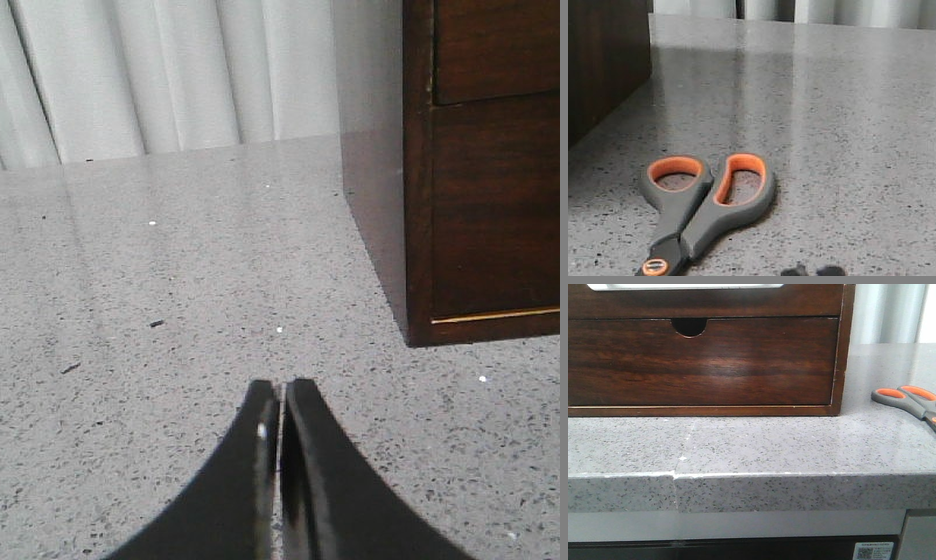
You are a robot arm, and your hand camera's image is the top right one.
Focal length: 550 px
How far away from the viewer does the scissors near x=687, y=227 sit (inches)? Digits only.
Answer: 10.8
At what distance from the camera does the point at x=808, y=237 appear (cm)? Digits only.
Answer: 28.4
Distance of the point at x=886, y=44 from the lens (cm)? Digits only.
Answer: 65.6
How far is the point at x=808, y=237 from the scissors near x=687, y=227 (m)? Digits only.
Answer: 0.062
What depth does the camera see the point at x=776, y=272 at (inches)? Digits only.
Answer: 10.1
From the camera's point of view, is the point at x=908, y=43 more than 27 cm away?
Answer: Yes
